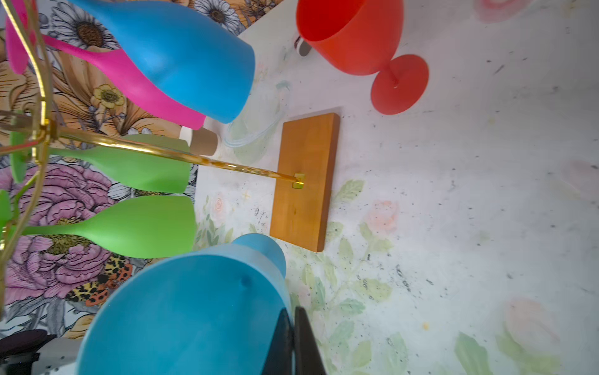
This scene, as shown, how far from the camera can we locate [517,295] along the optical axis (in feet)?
0.67

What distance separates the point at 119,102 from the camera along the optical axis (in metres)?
0.62

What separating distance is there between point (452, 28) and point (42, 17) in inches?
33.72

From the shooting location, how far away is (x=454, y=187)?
24.6cm

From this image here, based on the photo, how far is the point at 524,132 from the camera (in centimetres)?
21.6

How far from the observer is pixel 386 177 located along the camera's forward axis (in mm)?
298

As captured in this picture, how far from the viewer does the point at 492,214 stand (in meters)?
0.22

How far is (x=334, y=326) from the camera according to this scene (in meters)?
0.32

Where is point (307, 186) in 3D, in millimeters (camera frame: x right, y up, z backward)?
(12, 0, -363)

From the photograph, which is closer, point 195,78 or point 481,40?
point 195,78

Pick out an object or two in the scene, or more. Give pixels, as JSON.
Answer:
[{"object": "light blue wine glass", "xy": [192, 309]}]

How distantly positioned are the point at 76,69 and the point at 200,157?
631 mm

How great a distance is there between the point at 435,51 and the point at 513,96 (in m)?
0.10

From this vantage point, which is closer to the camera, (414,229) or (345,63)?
(345,63)

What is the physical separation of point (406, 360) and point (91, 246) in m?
0.81

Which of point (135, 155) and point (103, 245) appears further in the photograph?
point (135, 155)

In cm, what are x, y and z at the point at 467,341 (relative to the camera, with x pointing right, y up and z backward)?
(17.7, -15.1, -22.1)

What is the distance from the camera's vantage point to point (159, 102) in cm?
26.0
